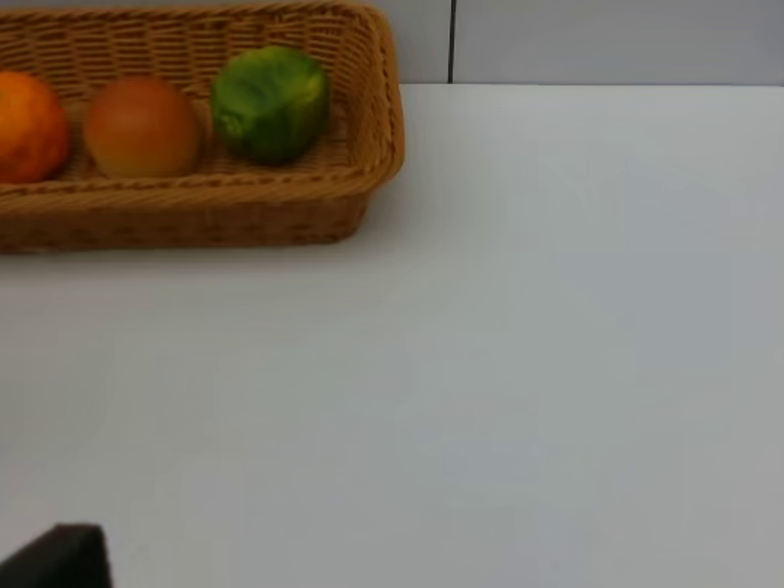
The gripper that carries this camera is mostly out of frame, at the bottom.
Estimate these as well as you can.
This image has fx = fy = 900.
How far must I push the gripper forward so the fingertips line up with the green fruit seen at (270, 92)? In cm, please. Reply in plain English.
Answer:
The green fruit seen at (270, 92) lies ahead of the gripper tips, along the gripper axis, by 42.9 centimeters.
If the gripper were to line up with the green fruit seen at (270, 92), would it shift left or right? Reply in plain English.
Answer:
Relative to the end effector, the green fruit seen at (270, 92) falls on the left.
